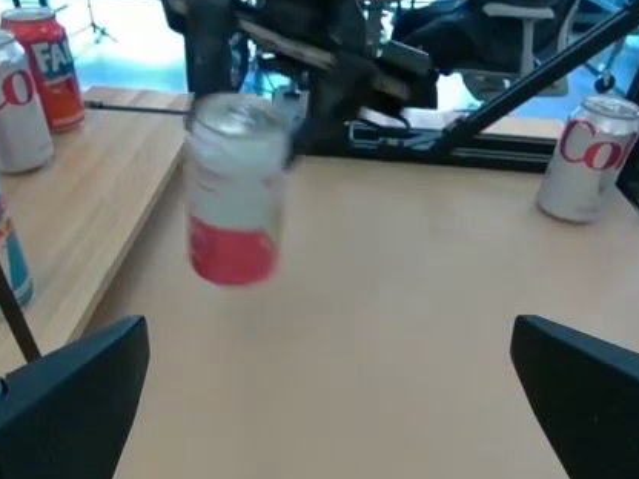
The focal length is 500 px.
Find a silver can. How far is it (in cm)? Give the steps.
Position in the image: (604, 126)
Endpoints: (559, 217), (618, 99)
Size in the image = sqrt((618 - 559)^2 + (217 - 99)^2) = 132 px
True size ≈ 12.7 cm
Distance from the camera = focal length * true size / size in the image = 500 * 12.7 / 132 = 48.1 cm
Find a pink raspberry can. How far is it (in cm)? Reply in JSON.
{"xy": [238, 142], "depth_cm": 25.3}
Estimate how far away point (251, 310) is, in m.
0.426
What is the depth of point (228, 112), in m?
0.262
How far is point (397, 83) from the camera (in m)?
0.317
